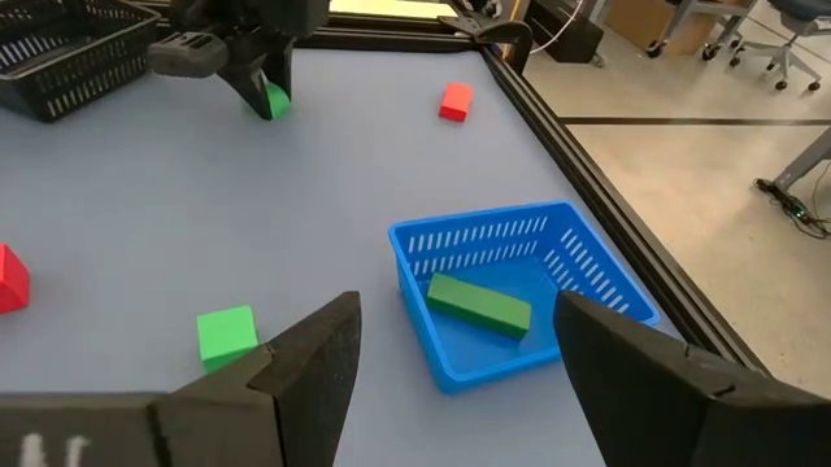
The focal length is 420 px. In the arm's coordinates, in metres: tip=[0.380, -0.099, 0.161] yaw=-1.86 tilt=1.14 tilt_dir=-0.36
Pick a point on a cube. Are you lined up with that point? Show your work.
Cube: pixel (13, 270)
Going straight down, the gripper lands: below the picture
Offset right in the picture ≈ -0.231 m
Offset up in the picture ≈ 0.093 m
Picture right, in the arm's axes = (cos(yaw), sin(yaw)) = (cos(-1.86), sin(-1.86)) = (-0.285, -0.958)
Picture up, in the arm's axes = (-sin(yaw), cos(yaw)) = (0.958, -0.285)
Move = offset right × picture right + offset up × picture up = -0.231 × (-0.285, -0.958) + 0.093 × (0.958, -0.285) = (0.155, 0.195) m
New position = tip + move = (0.380, -0.099) + (0.155, 0.195) = (0.535, 0.096) m
Length of the move = √(0.155² + 0.195²) = 0.249 m
Lined up (within 0.02 m)? 0.249 ≥ 0.02, so no
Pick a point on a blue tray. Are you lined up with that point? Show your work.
Blue tray: pixel (523, 251)
Going straight down, the gripper lands: below the picture
Offset right in the picture ≈ 0.101 m
Offset up in the picture ≈ 0.167 m
Picture right, in the arm's axes = (cos(yaw), sin(yaw)) = (cos(-1.86), sin(-1.86)) = (-0.285, -0.958)
Picture up, in the arm's axes = (-sin(yaw), cos(yaw)) = (0.958, -0.285)
Move = offset right × picture right + offset up × picture up = 0.101 × (-0.285, -0.958) + 0.167 × (0.958, -0.285) = (0.131, -0.144) m
New position = tip + move = (0.380, -0.099) + (0.131, -0.144) = (0.511, -0.243) m
Length of the move = √(0.131² + (-0.144)²) = 0.195 m
Lined up (within 0.02 m)? 0.195 ≥ 0.02, so no
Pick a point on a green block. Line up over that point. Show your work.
Green block: pixel (488, 309)
Going straight down, the gripper lands: below the picture
Offset right in the picture ≈ 0.064 m
Offset up in the picture ≈ 0.106 m
Picture right, in the arm's axes = (cos(yaw), sin(yaw)) = (cos(-1.86), sin(-1.86)) = (-0.285, -0.958)
Picture up, in the arm's axes = (-sin(yaw), cos(yaw)) = (0.958, -0.285)
Move = offset right × picture right + offset up × picture up = 0.064 × (-0.285, -0.958) + 0.106 × (0.958, -0.285) = (0.083, -0.092) m
New position = tip + move = (0.380, -0.099) + (0.083, -0.092) = (0.463, -0.191) m
Length of the move = √(0.083² + (-0.092)²) = 0.124 m
Lined up before the move (within 0.02 m)? 0.124 ≥ 0.02, so no
